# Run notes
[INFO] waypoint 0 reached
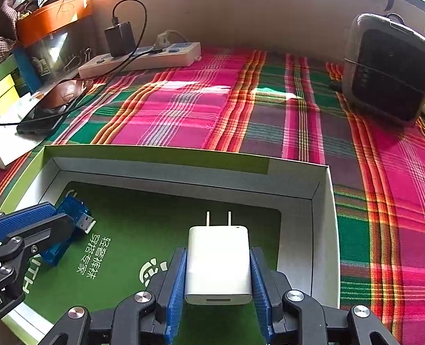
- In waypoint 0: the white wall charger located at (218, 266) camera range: 102 mm
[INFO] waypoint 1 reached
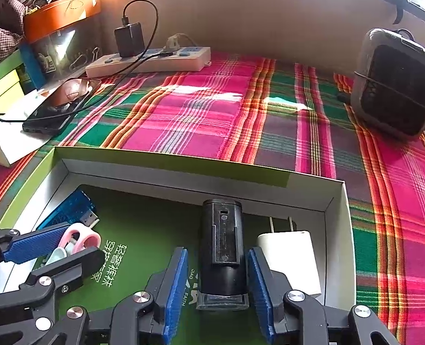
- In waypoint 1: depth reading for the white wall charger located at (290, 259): 108 mm
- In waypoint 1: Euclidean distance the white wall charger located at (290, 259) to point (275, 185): 51 mm
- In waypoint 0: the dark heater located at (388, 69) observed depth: 179 mm
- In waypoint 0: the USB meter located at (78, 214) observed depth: 142 mm
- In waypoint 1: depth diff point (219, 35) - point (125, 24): 82 mm
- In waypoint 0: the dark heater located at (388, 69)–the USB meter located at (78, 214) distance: 337 mm
